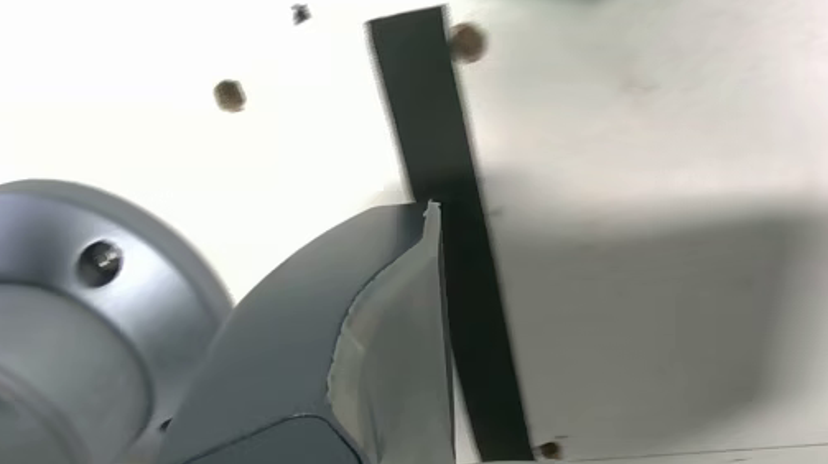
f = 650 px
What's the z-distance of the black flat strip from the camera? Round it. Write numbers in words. six inches
